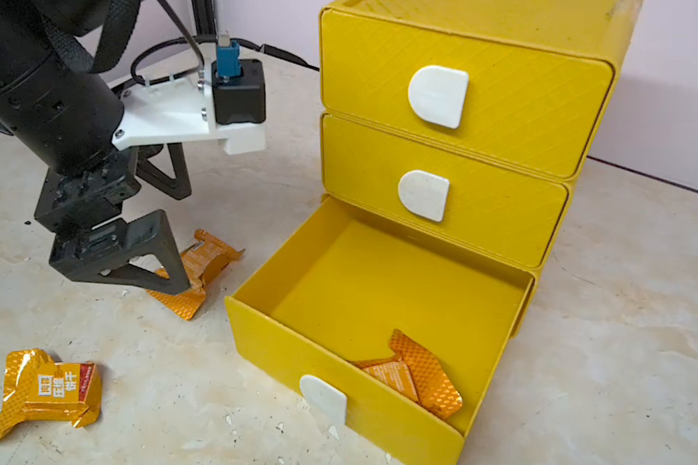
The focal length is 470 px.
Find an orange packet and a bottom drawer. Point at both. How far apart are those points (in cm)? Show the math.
Orange packet: at (53, 389), depth ~ 34.6 cm
Bottom drawer: at (360, 276), depth ~ 45.2 cm
Offset across the image ~ 24.5 cm
Depth offset = 45.2 - 34.6 = 10.6 cm
Total distance = sqrt(offset across the image**2 + depth offset**2) = sqrt(24.5**2 + 10.6**2) = 26.7 cm
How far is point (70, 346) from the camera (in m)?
0.40
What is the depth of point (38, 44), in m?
0.24
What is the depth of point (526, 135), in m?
0.29
